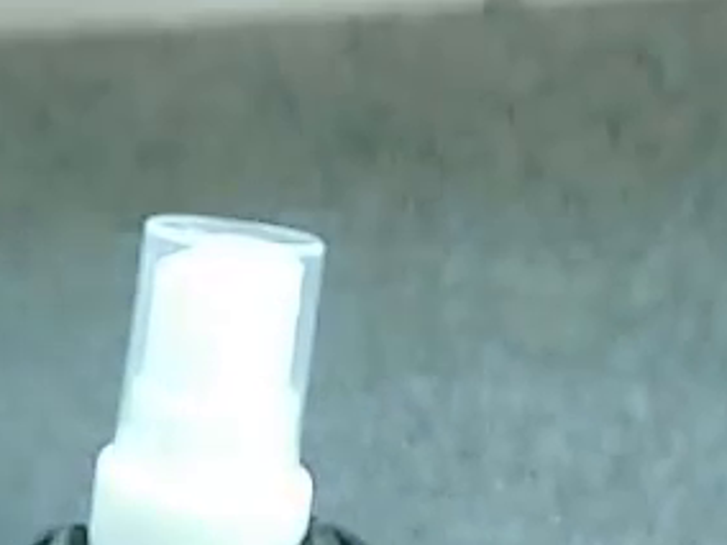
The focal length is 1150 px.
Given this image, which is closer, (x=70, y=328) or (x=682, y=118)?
(x=70, y=328)

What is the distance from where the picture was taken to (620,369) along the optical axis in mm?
332

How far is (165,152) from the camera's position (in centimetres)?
40.0

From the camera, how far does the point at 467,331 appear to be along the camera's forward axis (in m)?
0.343

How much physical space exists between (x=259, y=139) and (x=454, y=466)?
14.4 centimetres

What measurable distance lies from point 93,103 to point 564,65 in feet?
0.548

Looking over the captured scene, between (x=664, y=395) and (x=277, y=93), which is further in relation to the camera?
(x=277, y=93)

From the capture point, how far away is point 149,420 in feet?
0.367

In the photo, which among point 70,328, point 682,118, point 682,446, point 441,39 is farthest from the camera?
point 441,39

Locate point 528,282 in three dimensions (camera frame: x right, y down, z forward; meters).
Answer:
(0.049, 0.003, 0.353)

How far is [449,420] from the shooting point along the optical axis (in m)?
0.324

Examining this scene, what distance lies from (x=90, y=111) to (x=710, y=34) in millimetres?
216

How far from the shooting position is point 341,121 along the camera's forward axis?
1.321ft

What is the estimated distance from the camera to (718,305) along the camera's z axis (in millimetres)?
343

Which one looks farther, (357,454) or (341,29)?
(341,29)

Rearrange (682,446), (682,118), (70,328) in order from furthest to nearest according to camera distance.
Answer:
(682,118), (70,328), (682,446)

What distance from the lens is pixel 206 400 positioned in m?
0.110

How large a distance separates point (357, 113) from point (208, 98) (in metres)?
0.055

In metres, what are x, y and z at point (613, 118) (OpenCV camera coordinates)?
(0.080, -0.050, 0.392)

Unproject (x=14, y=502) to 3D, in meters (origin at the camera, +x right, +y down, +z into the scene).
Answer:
(-0.098, 0.065, 0.315)

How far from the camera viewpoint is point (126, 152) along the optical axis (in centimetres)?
40.2

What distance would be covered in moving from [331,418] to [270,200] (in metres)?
0.088
